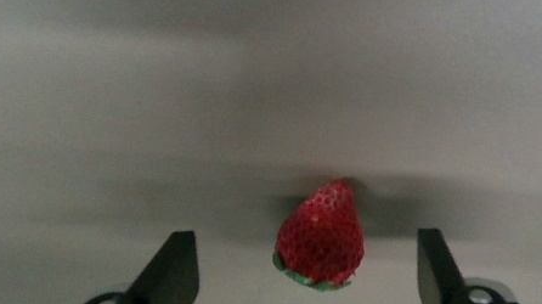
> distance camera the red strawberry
15.4 cm.
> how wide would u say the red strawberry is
2.8 cm.
